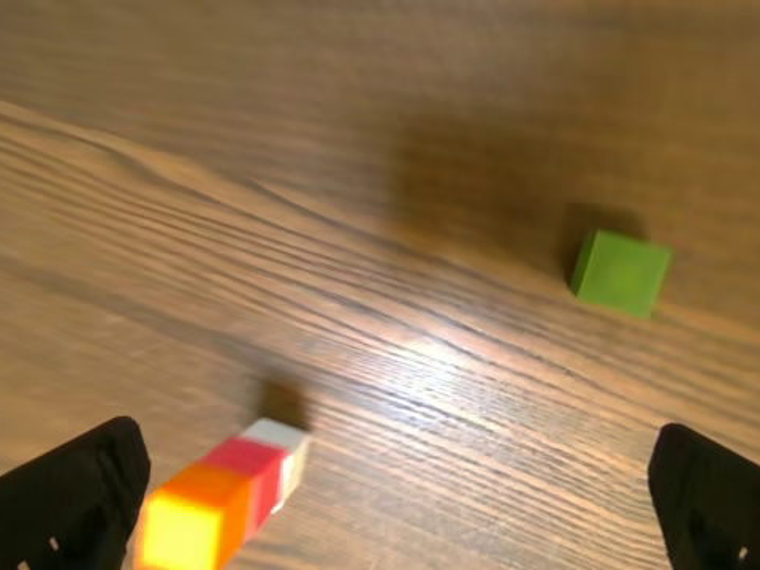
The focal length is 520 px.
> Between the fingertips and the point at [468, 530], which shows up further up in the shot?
The fingertips are further up in the shot.
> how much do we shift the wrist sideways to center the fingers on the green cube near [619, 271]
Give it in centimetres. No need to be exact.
Maybe 8 cm to the right.
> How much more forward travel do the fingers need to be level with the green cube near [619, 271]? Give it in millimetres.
98 mm ahead.
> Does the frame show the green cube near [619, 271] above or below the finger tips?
In the frame, the green cube near [619, 271] is above the finger tips.
